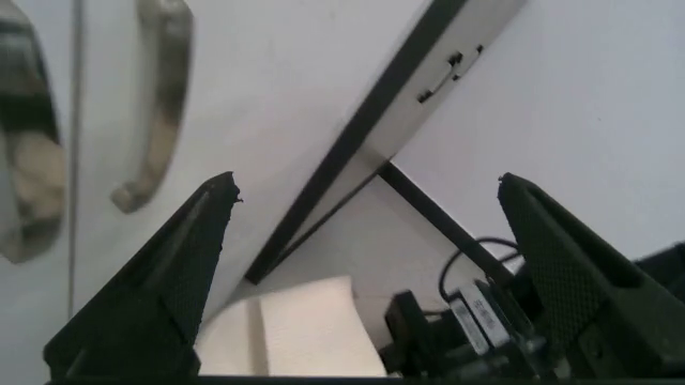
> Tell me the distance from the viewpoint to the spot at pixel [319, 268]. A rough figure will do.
The spot at pixel [319, 268] sits about 98cm away.
